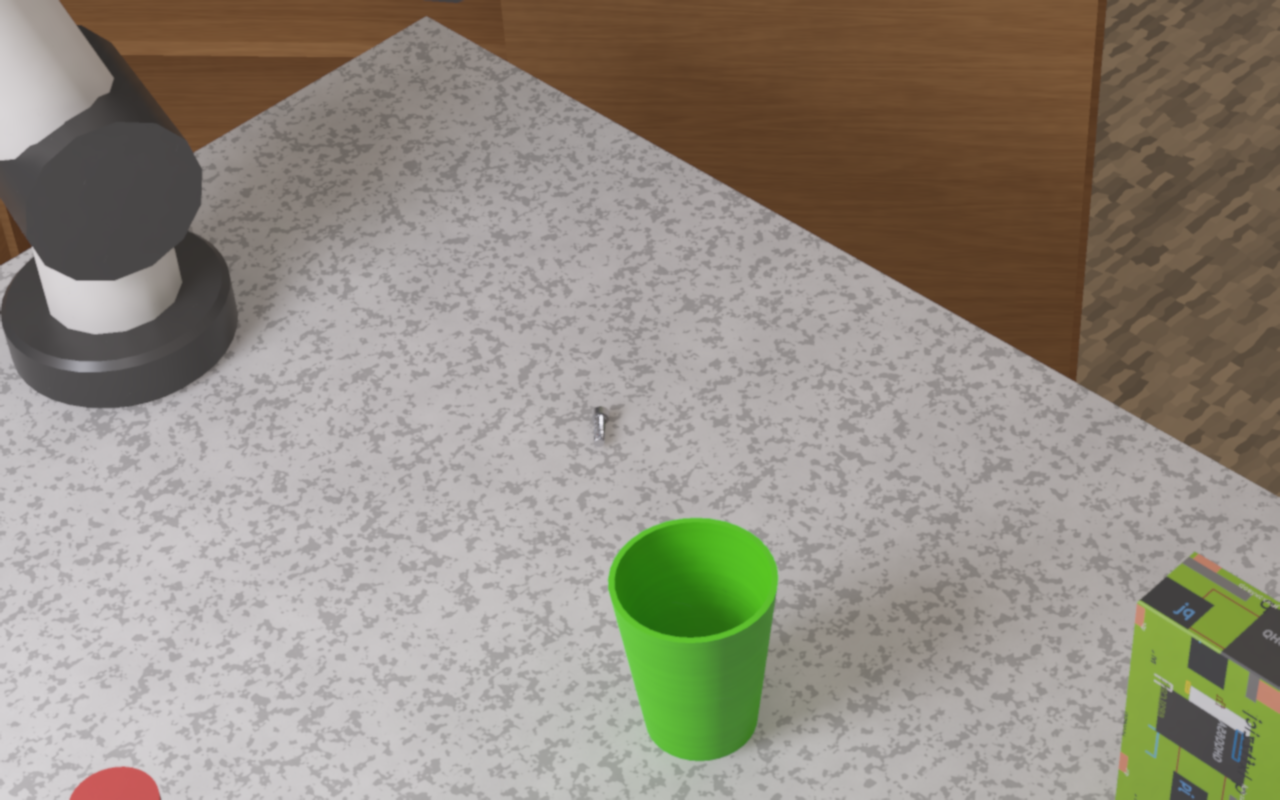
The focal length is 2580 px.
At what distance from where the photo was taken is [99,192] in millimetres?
1333

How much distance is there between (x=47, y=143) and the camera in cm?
131.3

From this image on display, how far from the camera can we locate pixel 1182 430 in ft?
7.741

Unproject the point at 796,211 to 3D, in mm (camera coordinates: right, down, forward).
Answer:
(121, -146, 1999)

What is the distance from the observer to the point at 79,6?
6.577ft

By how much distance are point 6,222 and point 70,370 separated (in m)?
0.745

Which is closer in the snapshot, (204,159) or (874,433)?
(874,433)

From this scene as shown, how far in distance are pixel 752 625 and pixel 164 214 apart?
41.8cm

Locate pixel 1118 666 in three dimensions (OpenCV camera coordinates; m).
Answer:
(0.231, 0.129, 1.247)

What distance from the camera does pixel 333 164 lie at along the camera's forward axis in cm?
157.3

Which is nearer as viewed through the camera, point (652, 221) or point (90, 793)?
point (90, 793)

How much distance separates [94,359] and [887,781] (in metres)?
0.497

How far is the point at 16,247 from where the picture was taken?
6.961 feet

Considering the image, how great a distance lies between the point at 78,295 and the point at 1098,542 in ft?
1.833

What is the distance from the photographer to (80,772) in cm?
123.5

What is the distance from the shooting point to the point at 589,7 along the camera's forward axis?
1.887 metres
